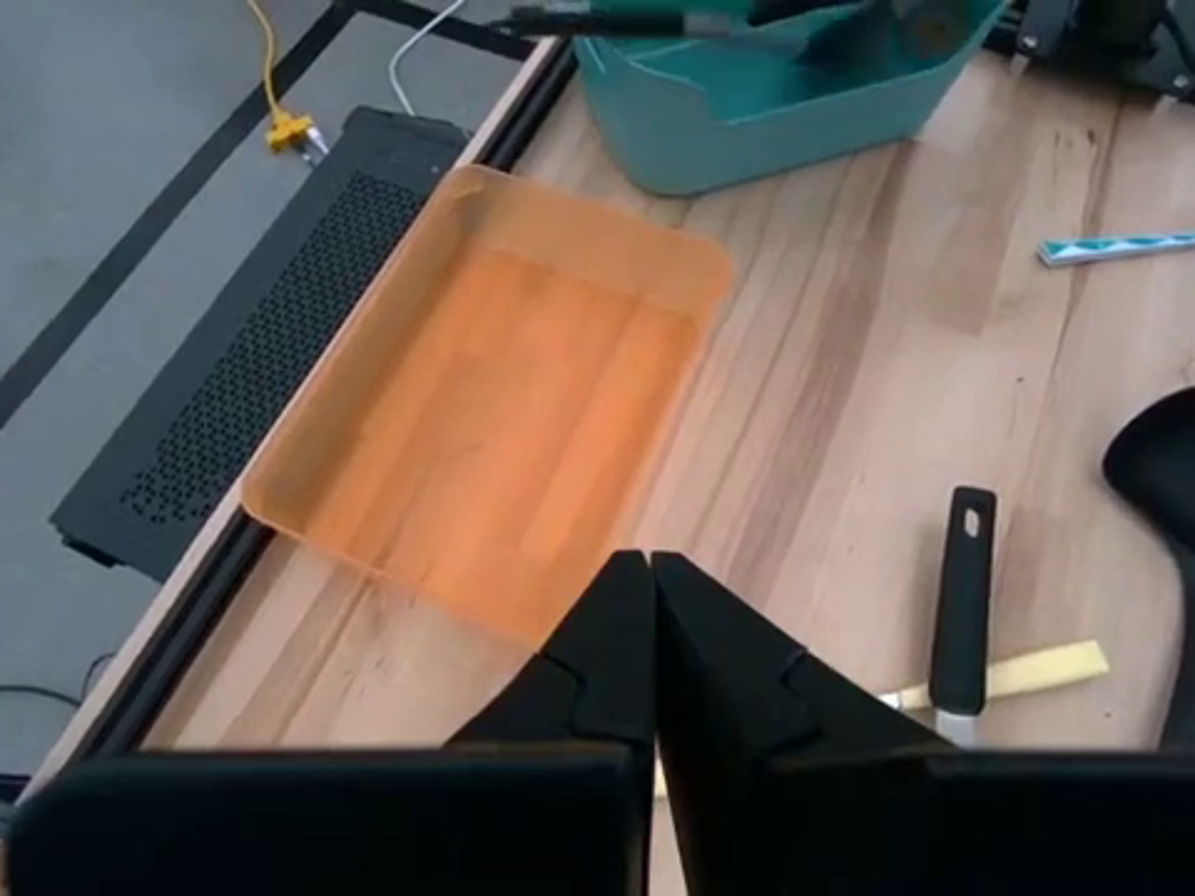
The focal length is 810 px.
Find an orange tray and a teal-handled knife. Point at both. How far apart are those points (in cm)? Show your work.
Orange tray: pixel (451, 469), depth ~ 48.5 cm
Teal-handled knife: pixel (1064, 252), depth ~ 53.3 cm
Difference across the image ~ 42.5 cm
Depth difference = 53.3 - 48.5 = 4.8 cm
Straight-line distance = sqrt(difference across the image**2 + depth difference**2) = sqrt(42.5**2 + 4.8**2) = 42.8 cm
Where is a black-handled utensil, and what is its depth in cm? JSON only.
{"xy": [959, 648], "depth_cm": 40.6}
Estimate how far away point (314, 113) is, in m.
1.79
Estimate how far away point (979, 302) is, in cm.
52.9
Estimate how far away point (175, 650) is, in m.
0.43
